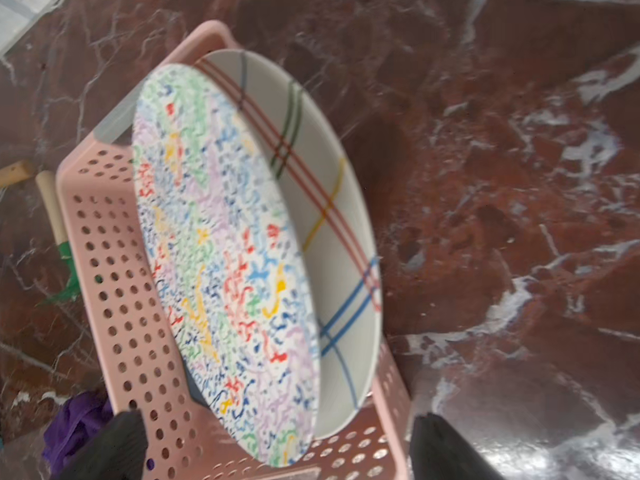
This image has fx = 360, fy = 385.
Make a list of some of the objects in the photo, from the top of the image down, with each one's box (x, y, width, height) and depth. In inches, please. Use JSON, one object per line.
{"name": "colorful speckled plate", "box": [133, 64, 186, 403], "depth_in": 9.0}
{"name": "green tool with wooden handle", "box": [35, 171, 45, 134], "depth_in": 17.2}

